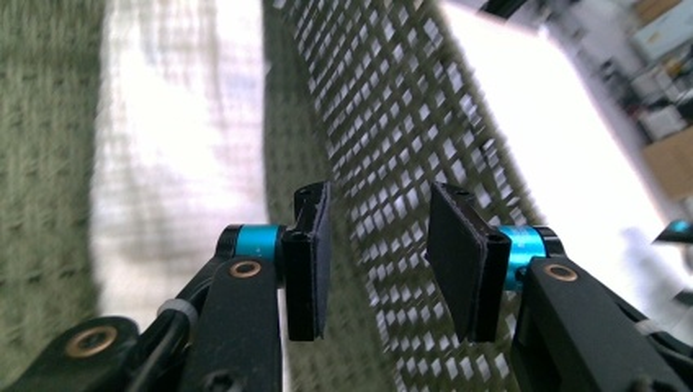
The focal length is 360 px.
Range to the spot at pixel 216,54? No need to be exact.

21 cm.

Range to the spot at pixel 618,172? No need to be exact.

53 cm.

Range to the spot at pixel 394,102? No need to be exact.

19 cm.

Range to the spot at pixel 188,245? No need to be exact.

17 cm.

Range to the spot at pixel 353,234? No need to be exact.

22 cm.

